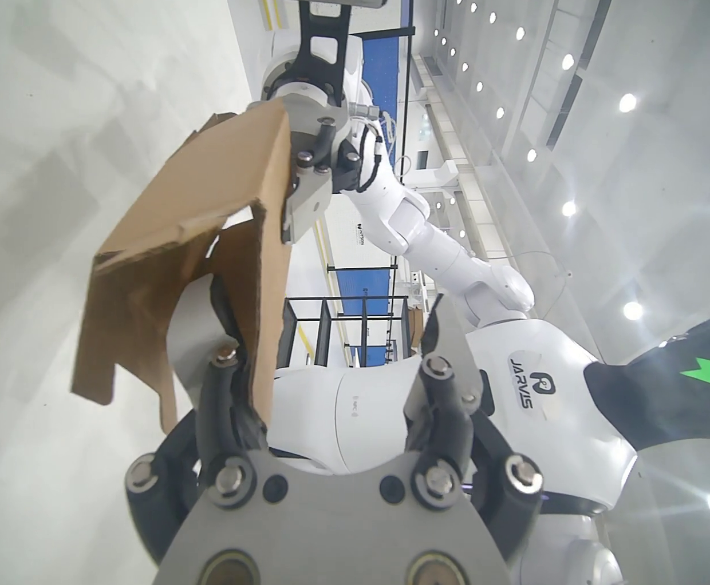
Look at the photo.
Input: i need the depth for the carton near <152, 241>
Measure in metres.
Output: 0.08m.
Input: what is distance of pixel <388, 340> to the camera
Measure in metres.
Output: 4.08m.
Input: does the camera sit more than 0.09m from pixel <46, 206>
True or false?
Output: True.
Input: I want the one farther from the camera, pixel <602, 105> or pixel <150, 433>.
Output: Pixel <602, 105>.
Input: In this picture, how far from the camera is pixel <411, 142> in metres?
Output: 6.14m.
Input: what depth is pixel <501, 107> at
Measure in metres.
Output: 5.09m.
